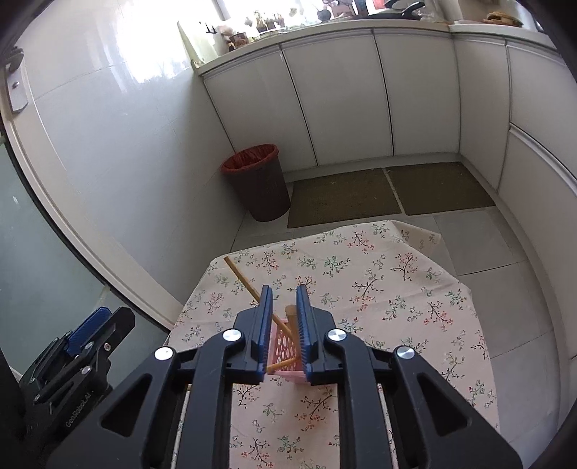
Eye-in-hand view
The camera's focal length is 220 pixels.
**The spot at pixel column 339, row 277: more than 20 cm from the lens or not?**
Yes

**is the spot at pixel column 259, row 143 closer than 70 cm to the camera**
No

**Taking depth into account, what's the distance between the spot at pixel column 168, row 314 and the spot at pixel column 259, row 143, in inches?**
Around 35.2 in

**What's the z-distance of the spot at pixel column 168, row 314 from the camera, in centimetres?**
Around 45.2 cm

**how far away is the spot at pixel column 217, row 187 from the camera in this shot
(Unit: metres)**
Around 0.924 m

